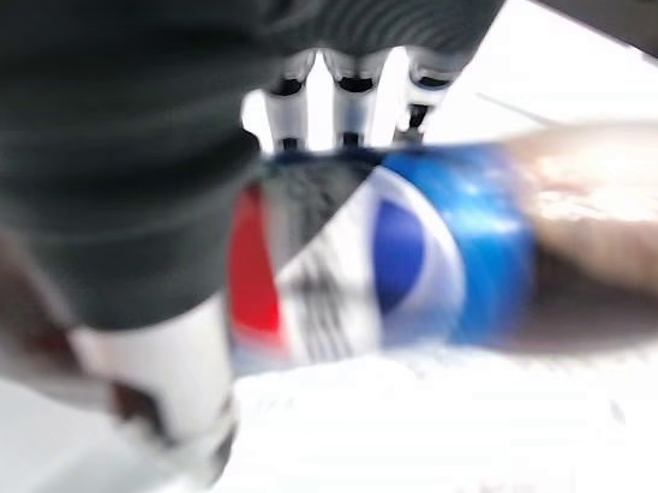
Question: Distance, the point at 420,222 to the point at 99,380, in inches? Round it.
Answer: 3

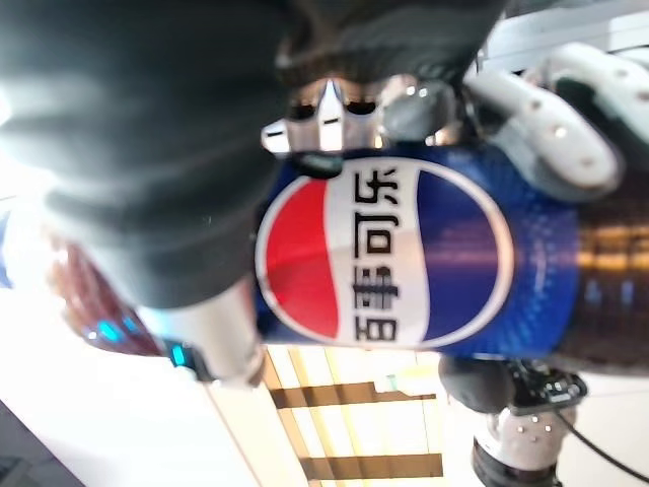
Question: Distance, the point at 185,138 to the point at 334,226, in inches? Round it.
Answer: 2

